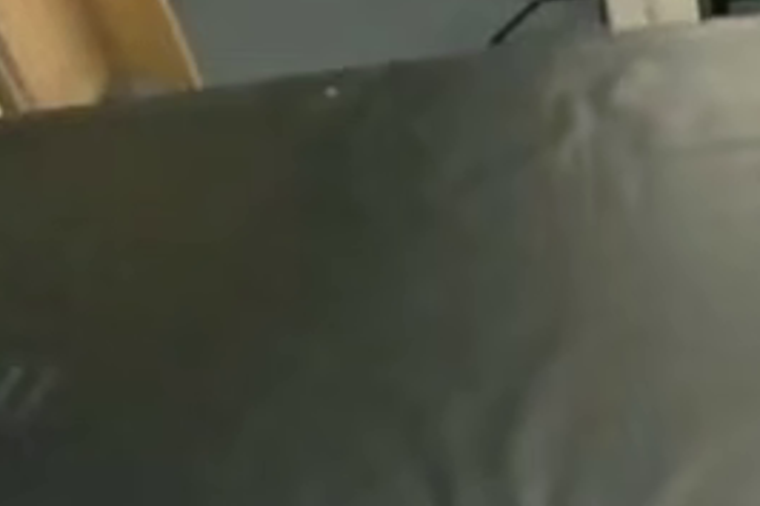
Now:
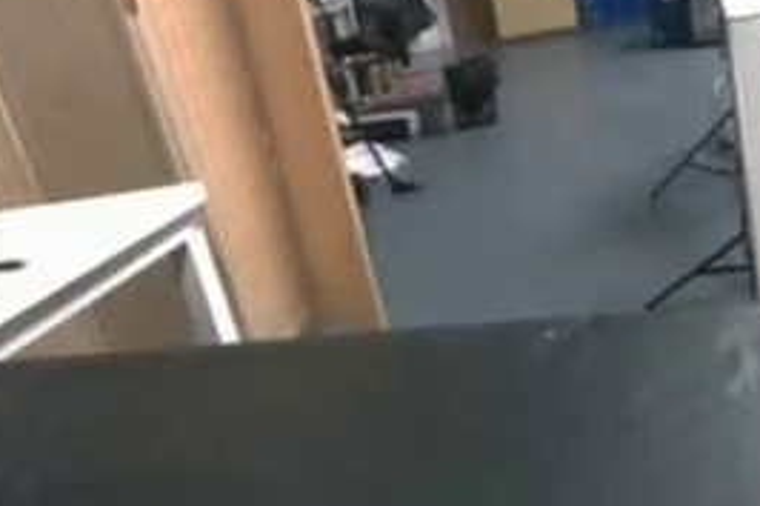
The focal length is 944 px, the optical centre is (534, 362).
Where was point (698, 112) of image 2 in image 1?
out of view
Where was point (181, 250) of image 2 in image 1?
out of view
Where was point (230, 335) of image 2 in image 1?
out of view
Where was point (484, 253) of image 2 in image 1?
out of view
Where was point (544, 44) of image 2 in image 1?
out of view
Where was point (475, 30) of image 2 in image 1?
out of view
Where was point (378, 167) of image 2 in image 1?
out of view
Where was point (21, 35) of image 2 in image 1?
out of view
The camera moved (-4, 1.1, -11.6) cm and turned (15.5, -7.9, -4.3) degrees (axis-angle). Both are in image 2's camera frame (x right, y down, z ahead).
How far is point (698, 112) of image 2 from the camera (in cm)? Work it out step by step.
Match in image 1: out of view, so can't triangulate
Estimated depth ≈ 446.3 cm
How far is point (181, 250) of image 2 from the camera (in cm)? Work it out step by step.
Match in image 1: out of view, so can't triangulate
Estimated depth ≈ 133.1 cm
